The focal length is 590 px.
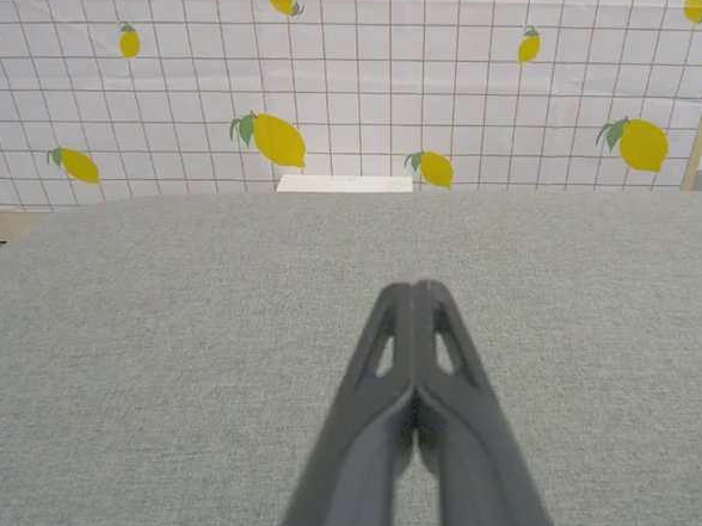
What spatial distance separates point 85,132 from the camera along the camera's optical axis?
0.942m

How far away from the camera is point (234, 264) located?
1.213 ft

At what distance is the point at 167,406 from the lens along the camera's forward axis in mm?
275

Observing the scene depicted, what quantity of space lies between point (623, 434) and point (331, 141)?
74.1 centimetres

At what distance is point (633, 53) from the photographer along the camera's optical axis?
80.7cm

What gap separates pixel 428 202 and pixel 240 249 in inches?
5.49

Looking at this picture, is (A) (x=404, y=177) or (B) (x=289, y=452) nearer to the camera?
(B) (x=289, y=452)

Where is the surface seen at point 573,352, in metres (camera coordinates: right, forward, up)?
(0.109, 0.285, -0.044)

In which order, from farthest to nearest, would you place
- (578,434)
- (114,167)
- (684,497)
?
(114,167), (578,434), (684,497)

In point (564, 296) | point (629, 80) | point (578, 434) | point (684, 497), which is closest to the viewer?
point (684, 497)

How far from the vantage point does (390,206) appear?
0.426 meters

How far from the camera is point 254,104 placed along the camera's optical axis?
89.6cm

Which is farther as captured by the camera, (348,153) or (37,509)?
(348,153)

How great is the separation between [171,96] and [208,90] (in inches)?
2.31

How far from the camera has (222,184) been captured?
97.4cm

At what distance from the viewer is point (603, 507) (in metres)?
0.218

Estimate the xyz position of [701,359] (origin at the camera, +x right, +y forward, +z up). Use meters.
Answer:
(0.169, 0.276, -0.047)

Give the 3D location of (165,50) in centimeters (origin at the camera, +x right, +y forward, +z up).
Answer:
(-26.8, 86.0, 30.7)

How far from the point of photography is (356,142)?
0.917 meters

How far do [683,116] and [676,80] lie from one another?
0.190 ft

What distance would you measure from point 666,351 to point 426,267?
0.450 feet

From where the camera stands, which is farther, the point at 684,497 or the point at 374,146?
the point at 374,146

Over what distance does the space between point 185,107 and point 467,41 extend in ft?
1.407
